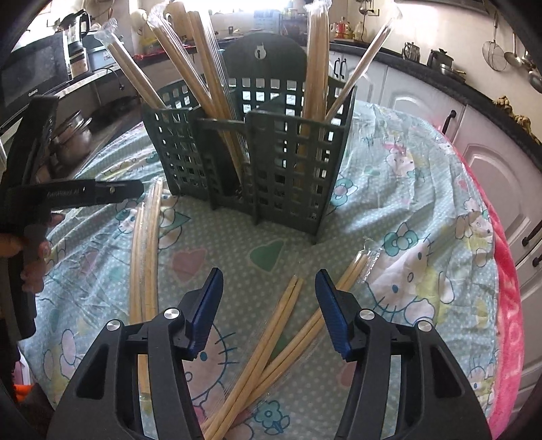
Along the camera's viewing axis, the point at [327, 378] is 0.107m out.
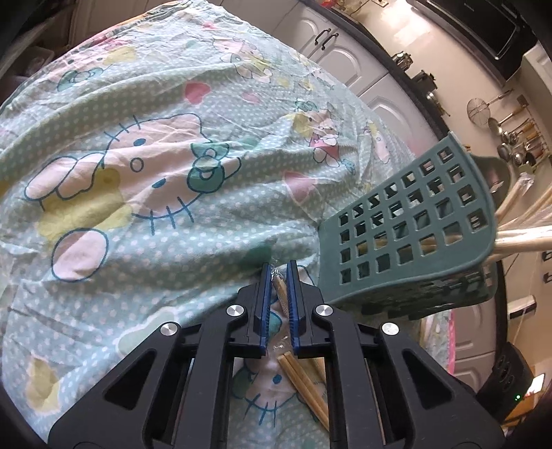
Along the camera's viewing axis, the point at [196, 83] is 0.143m out.
